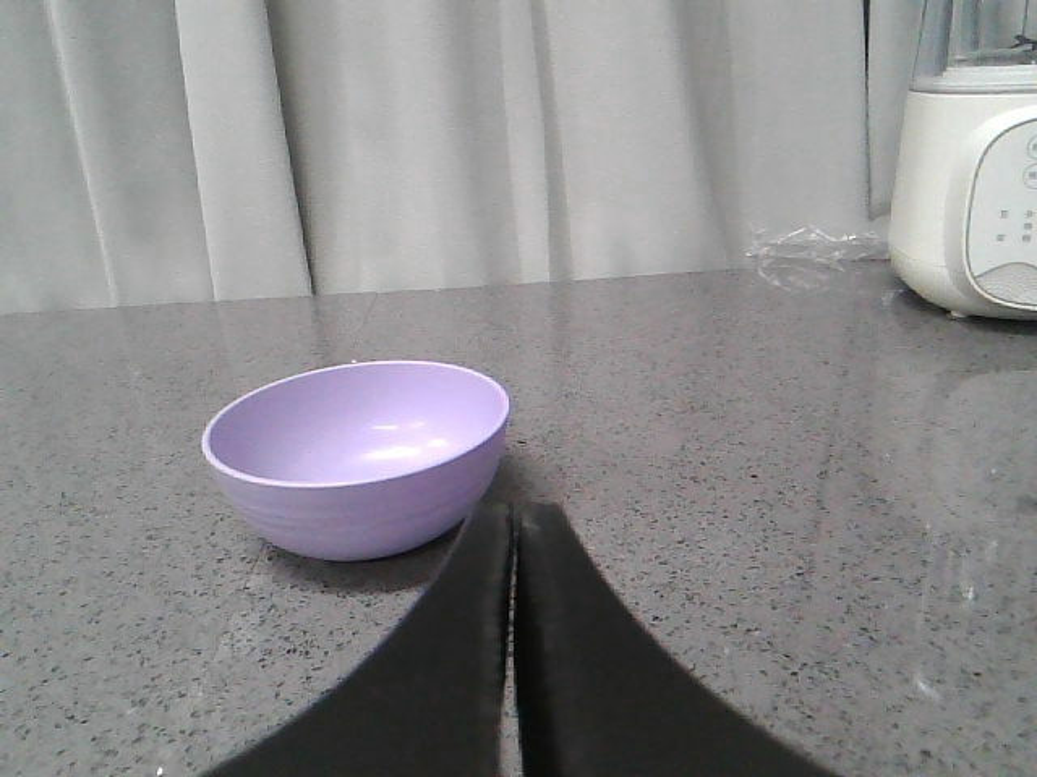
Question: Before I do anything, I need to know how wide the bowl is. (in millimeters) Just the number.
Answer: 115

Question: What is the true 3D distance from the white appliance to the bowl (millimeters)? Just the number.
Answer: 447

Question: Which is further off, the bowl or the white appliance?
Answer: white appliance

